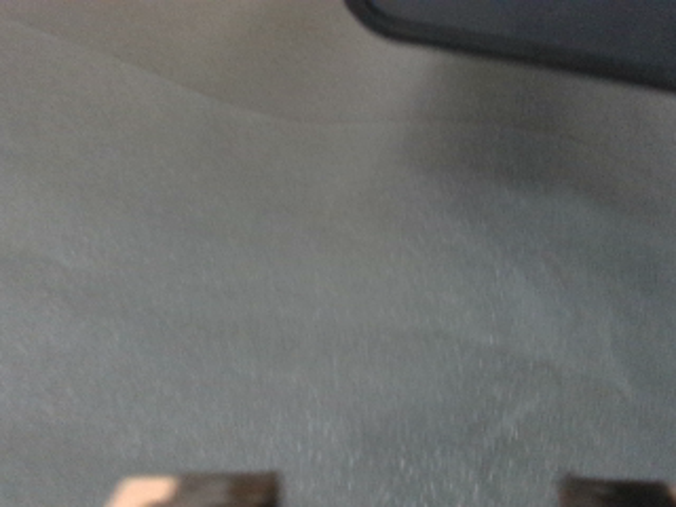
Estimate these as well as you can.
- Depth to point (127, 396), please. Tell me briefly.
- Close to 20.7 centimeters.
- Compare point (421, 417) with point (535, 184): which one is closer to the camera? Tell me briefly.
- Going with point (421, 417).
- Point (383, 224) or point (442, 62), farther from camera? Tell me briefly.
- Point (442, 62).
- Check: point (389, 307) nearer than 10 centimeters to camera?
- No
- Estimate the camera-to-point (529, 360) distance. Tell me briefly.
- I'd estimate 21.6 centimeters.
